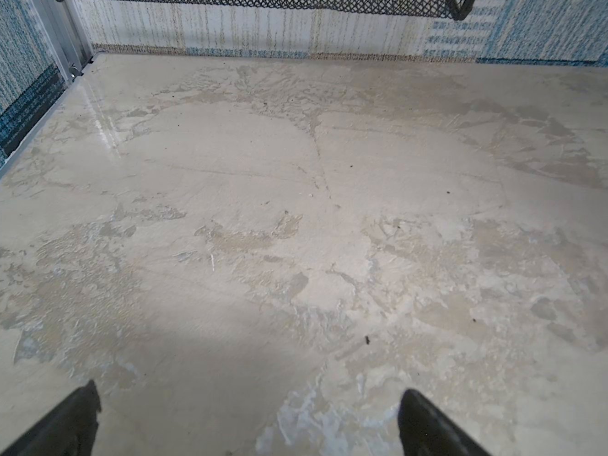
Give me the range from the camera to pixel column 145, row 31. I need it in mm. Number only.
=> 355
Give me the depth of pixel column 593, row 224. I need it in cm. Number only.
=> 24.9
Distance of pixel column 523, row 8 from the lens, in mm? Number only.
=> 382
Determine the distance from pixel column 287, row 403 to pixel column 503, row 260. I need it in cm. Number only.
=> 16.2
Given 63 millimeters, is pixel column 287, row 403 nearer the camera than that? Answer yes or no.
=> No
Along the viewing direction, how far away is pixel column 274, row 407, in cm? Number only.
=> 14.9
